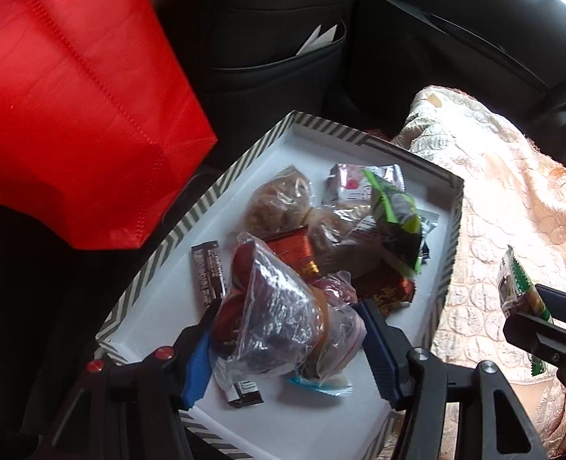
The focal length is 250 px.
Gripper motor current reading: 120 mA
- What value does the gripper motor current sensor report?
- 120 mA
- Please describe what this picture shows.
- A robotic gripper holds a clear plastic package above a white box with a striped rim that contains assorted wrapped items, with a red bag and a pale textured fabric nearby.
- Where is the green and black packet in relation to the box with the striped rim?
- The green and black packet is inside the box with the striped rim.
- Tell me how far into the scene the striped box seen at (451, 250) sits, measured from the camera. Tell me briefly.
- Somewhere near 189 millimeters.
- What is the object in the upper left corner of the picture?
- A red bag
